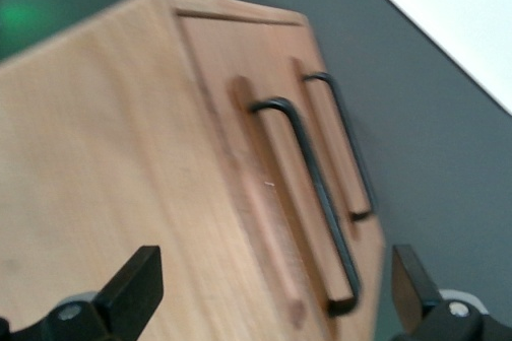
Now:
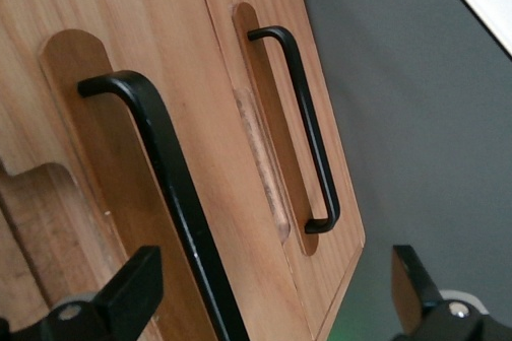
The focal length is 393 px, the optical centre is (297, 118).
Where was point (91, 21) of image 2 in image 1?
[241, 70]
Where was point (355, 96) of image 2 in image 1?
[365, 123]
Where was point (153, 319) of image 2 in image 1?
[296, 254]
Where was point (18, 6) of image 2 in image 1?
[218, 63]
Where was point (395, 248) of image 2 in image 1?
on the gripper
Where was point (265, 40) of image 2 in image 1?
[311, 82]
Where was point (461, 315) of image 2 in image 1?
on the gripper
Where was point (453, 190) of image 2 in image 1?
[450, 187]
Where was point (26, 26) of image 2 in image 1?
[222, 74]
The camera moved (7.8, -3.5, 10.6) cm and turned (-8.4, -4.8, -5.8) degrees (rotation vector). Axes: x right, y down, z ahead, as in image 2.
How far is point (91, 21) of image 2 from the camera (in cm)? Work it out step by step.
Match in image 1: (241, 70)
Lens distortion: small
Corrected for the turn = (241, 70) rotated by (8.4, 4.8, 5.8) degrees = (281, 7)
Disparity in x = 281 - 91 = 190 px
Pixels from centre = 281 - 297 = -16 px
Depth = (focal length * move right - pixels from centre * move ahead) / disparity = (393 * 7.8 - (-16) * 10.6) / 190 = (3065.4 - (-169.6)) / 190 = 3235 / 190 = 17.0 cm
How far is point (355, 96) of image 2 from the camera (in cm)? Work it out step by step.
Match in image 1: (365, 123)
Lens distortion: small
Corrected for the turn = (365, 123) rotated by (8.4, 4.8, 5.8) degrees = (402, 73)
Disparity in x = 402 - 355 = 47 px
Pixels from centre = 402 - 297 = 105 px
Depth = (focal length * move right - pixels from centre * move ahead) / disparity = (393 * 7.8 - 105 * 10.6) / 47 = (3065.4 - 1113) / 47 = 1952.4 / 47 = 41.5 cm
